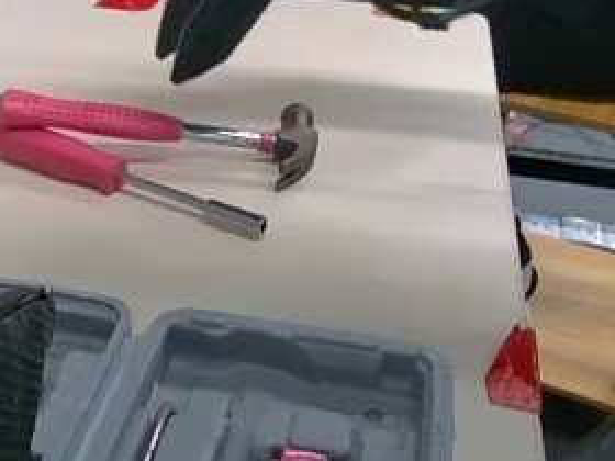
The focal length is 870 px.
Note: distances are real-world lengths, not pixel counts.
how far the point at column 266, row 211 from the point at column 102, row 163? About 91 mm.
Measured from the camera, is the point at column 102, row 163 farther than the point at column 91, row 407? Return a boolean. True
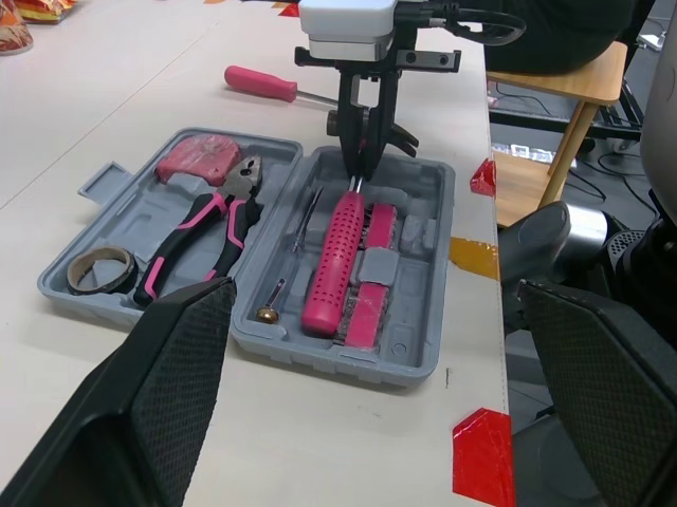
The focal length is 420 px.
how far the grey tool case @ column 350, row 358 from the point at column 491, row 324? About 97 mm.
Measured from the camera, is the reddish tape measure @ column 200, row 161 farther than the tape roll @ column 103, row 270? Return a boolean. True
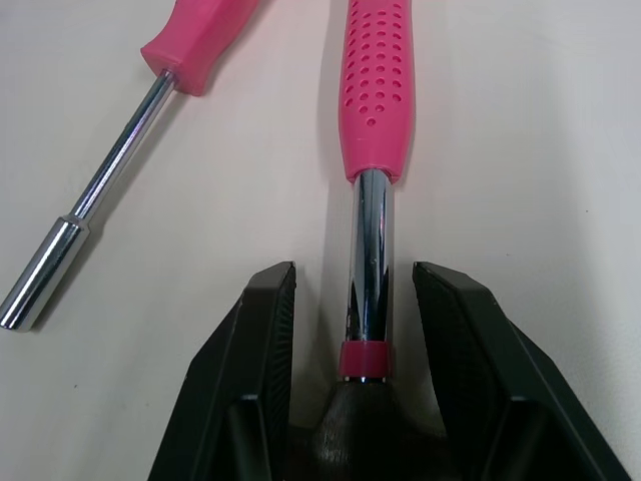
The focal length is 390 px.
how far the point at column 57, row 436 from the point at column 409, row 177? About 111 mm.
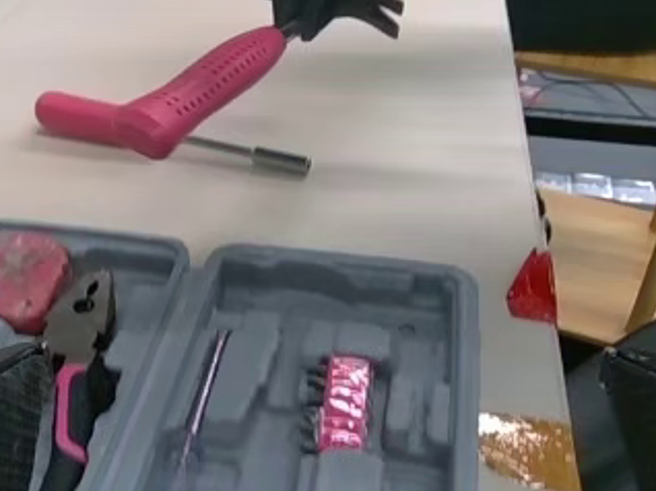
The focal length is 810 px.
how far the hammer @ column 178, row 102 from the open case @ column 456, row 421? About 264 mm.
